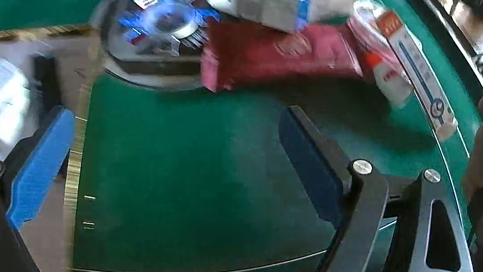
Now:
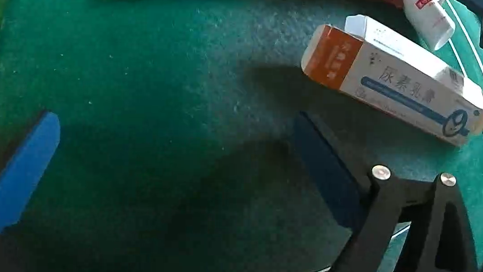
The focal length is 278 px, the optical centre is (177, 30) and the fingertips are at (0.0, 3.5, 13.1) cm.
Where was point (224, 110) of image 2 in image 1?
[253, 177]
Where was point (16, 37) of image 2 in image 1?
[111, 130]
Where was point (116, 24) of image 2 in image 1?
[178, 120]
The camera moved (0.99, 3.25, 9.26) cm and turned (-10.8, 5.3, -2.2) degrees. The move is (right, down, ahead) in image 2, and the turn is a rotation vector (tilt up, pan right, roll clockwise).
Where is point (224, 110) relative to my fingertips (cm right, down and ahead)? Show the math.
In image 1: (253, 177)
Lens distortion: too large to triangulate
Depth: about 11.9 cm
Right of the camera: about 2.1 cm
Down from the camera: about 3.6 cm
From the fingertips = (right, down, depth) - fingertips = (2.1, 3.6, 11.9) - (0.0, 3.5, 13.1) = (2.1, 0.1, -1.2) cm
Between the fingers? maybe
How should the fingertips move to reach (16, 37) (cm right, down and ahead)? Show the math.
In image 1: (111, 130)
Lens distortion: too large to triangulate
Depth: about 13.8 cm
Right of the camera: about -9.1 cm
Down from the camera: about 0.4 cm
From the fingertips = (right, down, depth) - fingertips = (-9.1, 0.4, 13.8) - (0.0, 3.5, 13.1) = (-9.1, -3.1, 0.7) cm
Between the fingers? no
